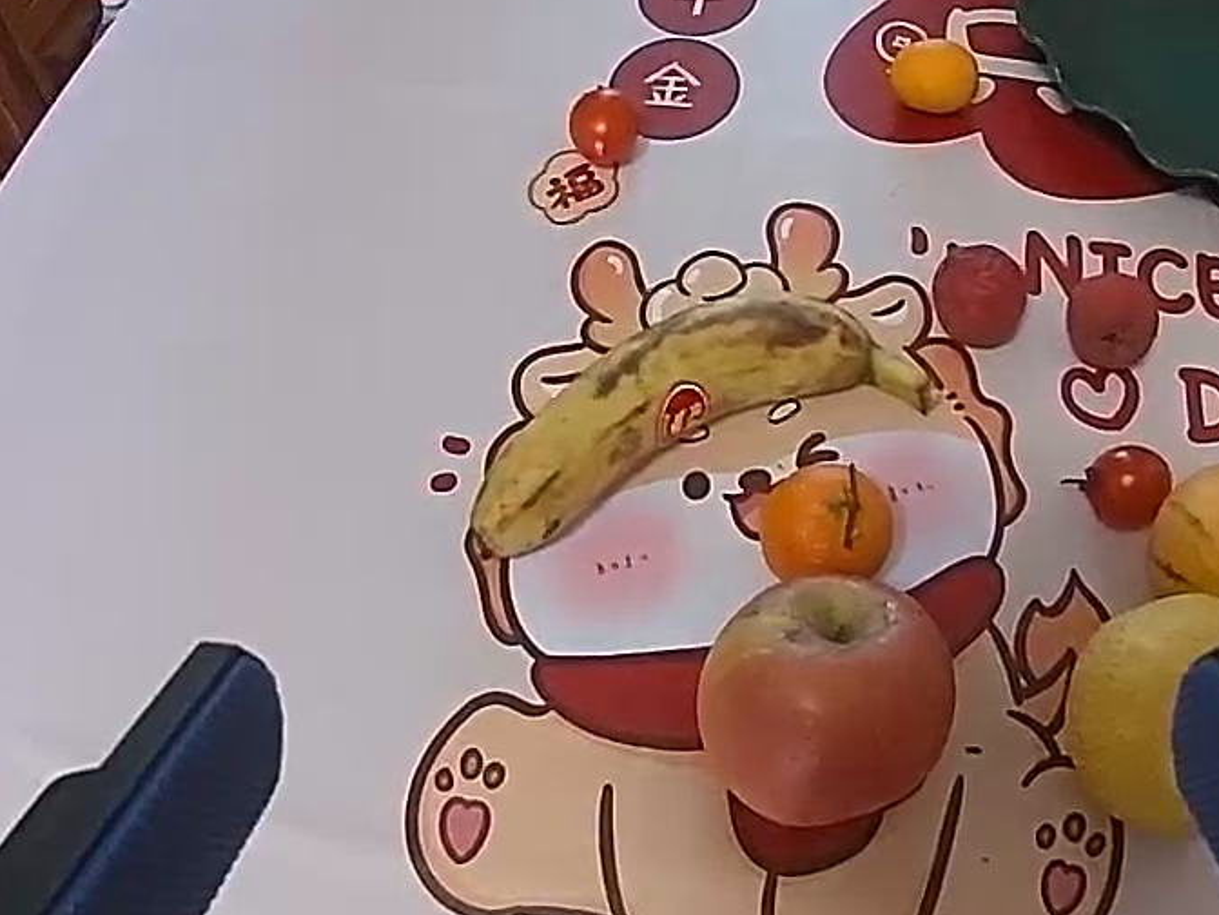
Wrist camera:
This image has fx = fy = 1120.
Input: To find the red apple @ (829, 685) in a copy of this photo flipped top-to-bottom, should you look on the right or left?
Output: right
Input: To grab the red apple from the side while staying clear of the cherry tomato @ (608, 127), approach from its left or right side, camera's view?
Output: right
Input: In a top-to-bottom list of what's in the photo, would the banana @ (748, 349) be placed ahead of the red apple?
Output: yes
Input: To touch the cherry tomato @ (608, 127), would the camera have to travel farther than the red apple is from it?
Output: yes
